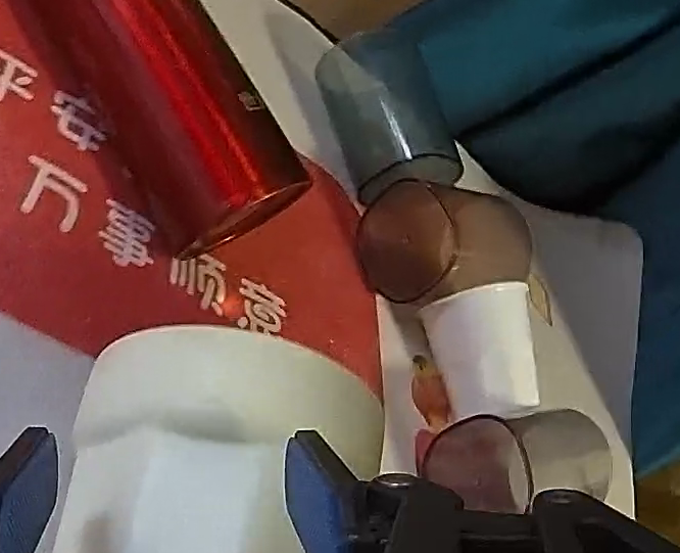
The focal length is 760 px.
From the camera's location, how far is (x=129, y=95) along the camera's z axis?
10.84 inches

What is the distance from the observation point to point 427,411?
395 millimetres

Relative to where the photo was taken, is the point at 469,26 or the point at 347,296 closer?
the point at 347,296

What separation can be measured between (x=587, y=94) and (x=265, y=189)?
14.63 inches

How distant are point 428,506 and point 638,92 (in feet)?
1.675

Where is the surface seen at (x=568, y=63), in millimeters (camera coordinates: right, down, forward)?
(176, -155, 543)

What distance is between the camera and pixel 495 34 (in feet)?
1.759

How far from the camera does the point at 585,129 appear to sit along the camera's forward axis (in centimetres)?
57.9

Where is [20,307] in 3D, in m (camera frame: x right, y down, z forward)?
(-0.102, 0.010, 0.232)

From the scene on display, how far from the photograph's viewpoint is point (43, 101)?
0.281 metres

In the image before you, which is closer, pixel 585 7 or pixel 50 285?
pixel 50 285

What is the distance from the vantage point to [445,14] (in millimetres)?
533

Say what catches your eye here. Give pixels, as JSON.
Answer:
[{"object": "cream cup", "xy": [210, 493]}]

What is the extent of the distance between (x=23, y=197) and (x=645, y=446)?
0.551 m

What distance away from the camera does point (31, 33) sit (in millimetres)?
292

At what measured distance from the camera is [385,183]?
1.351ft

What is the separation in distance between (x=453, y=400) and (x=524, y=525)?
300 millimetres
